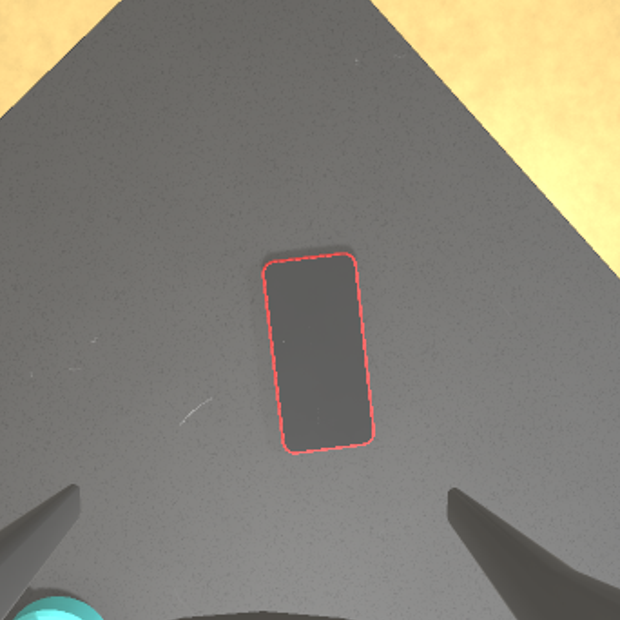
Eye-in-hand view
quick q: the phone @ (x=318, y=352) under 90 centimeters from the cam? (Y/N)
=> Y
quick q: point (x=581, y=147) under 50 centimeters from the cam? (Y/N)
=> N
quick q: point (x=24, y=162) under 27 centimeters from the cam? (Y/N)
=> N
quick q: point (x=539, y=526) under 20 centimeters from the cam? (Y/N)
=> N
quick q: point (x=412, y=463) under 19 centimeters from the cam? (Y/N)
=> N
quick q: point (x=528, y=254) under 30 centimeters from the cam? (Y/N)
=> N
